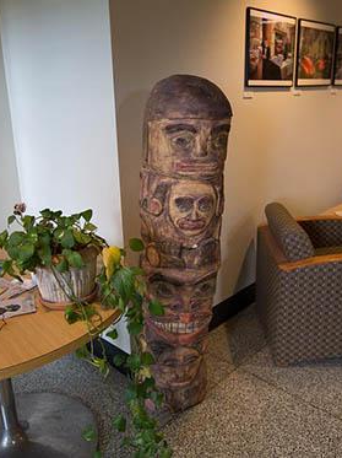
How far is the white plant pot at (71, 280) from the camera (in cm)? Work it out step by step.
Endpoints: (38, 291), (98, 267)
Physical size ≈ 22.3 cm
Apparent size = √((98 − 38)² + (291 − 267)²) = 65 px
Focal length ≈ 400 px
Distance from the camera = focal length × physical size / apparent size = 400 × 22.3 / 65 = 137.2 cm
